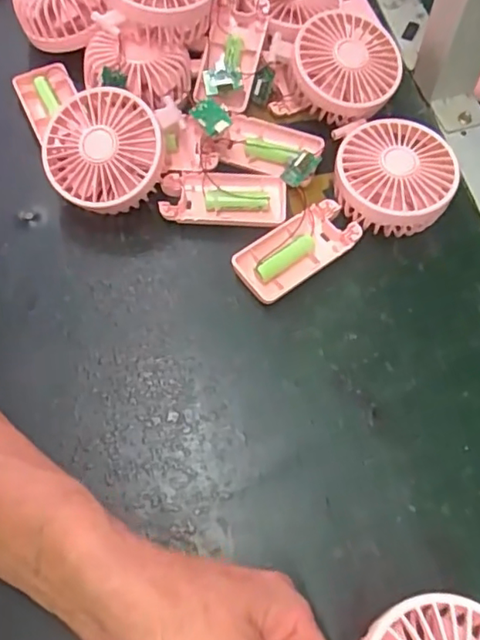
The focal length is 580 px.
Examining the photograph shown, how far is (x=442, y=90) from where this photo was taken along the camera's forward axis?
48.5cm

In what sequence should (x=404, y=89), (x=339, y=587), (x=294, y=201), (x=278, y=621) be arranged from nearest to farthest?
(x=278, y=621)
(x=339, y=587)
(x=294, y=201)
(x=404, y=89)

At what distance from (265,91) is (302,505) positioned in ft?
1.059

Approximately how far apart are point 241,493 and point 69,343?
0.153 meters

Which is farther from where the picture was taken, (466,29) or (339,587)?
(466,29)

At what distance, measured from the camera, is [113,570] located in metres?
0.270

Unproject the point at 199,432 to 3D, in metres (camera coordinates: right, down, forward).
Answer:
(-0.026, 0.072, 0.378)

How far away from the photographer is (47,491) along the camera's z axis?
0.299 m

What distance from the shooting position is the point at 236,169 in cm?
45.3

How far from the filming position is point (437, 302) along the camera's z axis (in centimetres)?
41.6

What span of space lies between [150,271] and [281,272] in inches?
3.77

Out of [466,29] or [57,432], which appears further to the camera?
[466,29]

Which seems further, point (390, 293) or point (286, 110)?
point (286, 110)

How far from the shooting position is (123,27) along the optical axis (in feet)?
1.450

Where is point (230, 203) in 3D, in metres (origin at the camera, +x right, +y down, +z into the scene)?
(-0.007, -0.090, 0.438)

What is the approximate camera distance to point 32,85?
48.2cm

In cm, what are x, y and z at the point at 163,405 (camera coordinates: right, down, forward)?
(-5.0, 5.6, 38.6)

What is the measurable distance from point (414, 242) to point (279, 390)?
0.516 ft

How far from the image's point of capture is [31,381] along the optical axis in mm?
386

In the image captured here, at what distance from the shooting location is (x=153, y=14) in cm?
42.4

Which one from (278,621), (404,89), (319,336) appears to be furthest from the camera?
(404,89)

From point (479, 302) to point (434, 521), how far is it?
0.156 m

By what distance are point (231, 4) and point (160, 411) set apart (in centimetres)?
33.6
